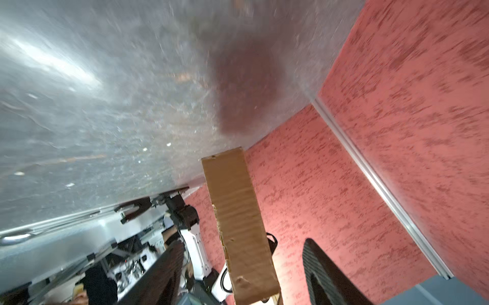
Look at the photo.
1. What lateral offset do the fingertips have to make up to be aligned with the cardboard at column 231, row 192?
The off-center distance of the cardboard from the gripper centerline is 0.4 inches to the left.
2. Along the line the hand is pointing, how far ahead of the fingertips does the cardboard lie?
Looking down the gripper's axis, the fingertips are behind the cardboard by 3.8 inches.
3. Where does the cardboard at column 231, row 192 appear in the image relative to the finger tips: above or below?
The cardboard at column 231, row 192 appears above the finger tips in the image.
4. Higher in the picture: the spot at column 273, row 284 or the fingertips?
In the picture, the fingertips appear higher than the spot at column 273, row 284.
